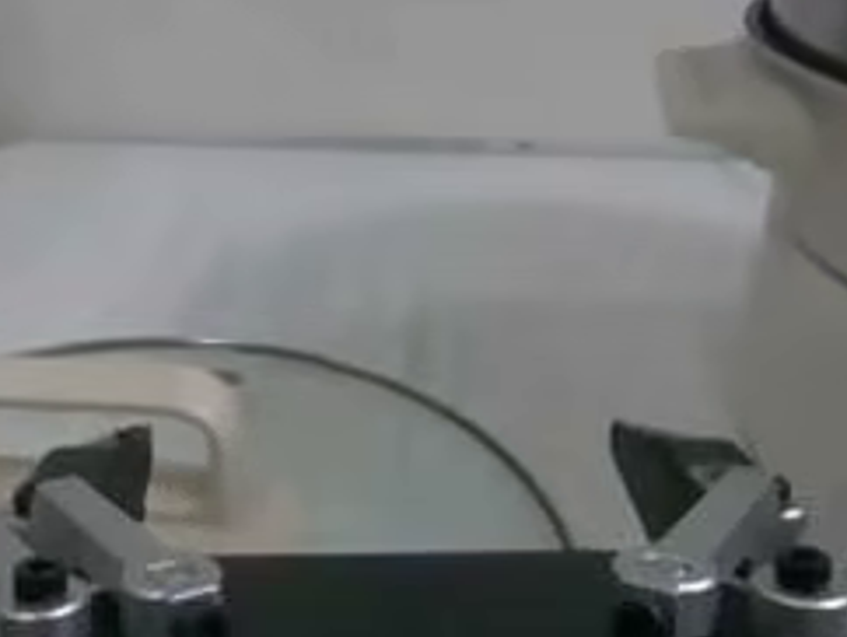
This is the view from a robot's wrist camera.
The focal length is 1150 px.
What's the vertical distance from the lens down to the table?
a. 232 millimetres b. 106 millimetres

a

